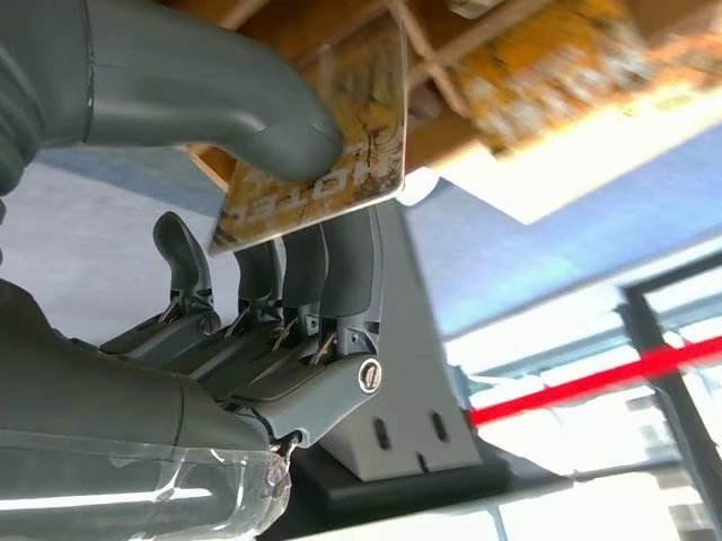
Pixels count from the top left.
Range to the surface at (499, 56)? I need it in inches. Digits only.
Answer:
6.9
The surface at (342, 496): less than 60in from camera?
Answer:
yes
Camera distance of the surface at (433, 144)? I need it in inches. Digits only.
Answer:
7.6
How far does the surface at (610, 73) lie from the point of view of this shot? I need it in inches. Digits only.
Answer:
6.5
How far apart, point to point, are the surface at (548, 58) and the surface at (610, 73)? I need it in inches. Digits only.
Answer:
0.8
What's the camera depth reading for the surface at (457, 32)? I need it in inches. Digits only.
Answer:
6.6
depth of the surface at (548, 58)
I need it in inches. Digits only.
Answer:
6.7
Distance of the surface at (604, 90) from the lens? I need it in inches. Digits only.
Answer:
6.6
